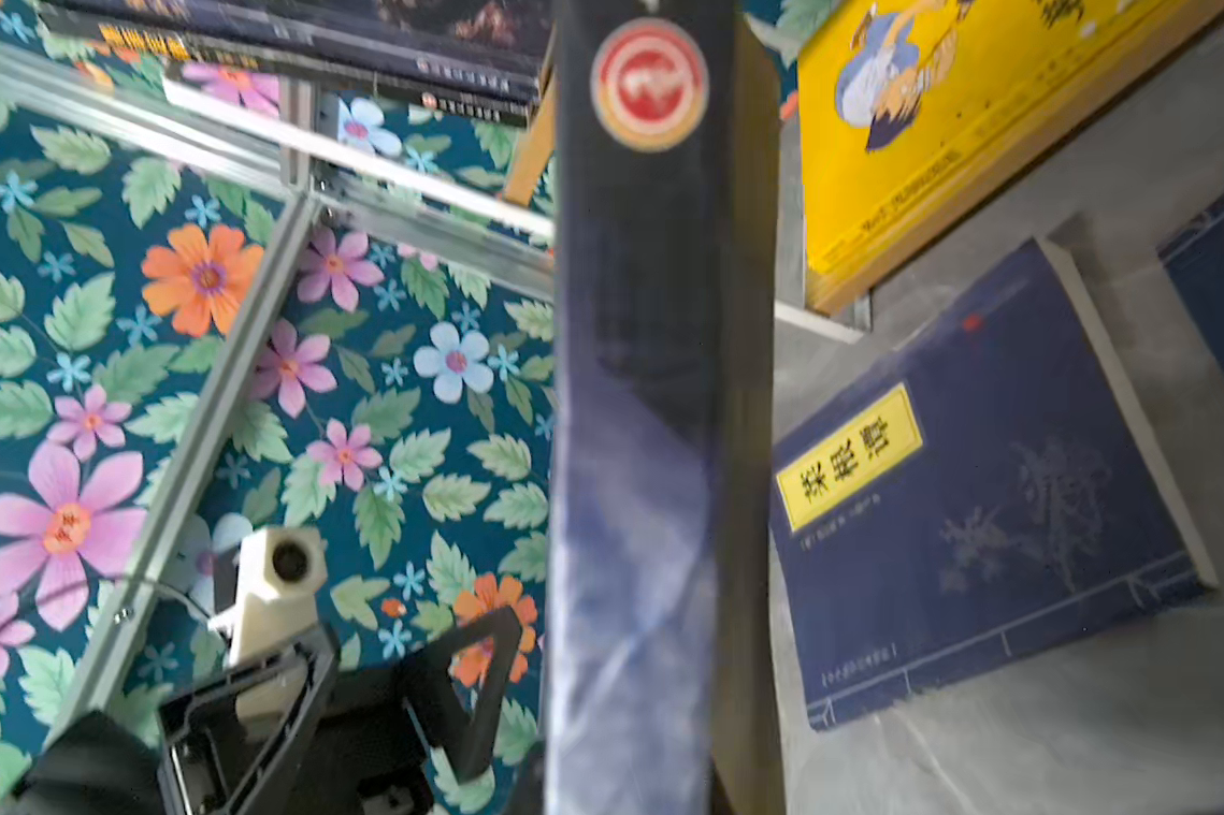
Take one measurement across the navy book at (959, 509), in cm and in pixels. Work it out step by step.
True size ≈ 12.7 cm
Edge pixels: (899, 349), (1015, 658)
Apparent size = sqrt((1015 - 899)^2 + (658 - 349)^2) = 330 px
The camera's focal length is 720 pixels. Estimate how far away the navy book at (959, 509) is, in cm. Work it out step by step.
Distance = focal length * true size / apparent size = 720 * 12.7 / 330 = 27.7 cm
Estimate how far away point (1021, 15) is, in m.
0.280
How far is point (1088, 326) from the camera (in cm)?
25.4
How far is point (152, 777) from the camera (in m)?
0.329
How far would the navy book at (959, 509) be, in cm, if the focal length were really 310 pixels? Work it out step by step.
Distance = focal length * true size / apparent size = 310 * 12.7 / 330 = 11.9 cm
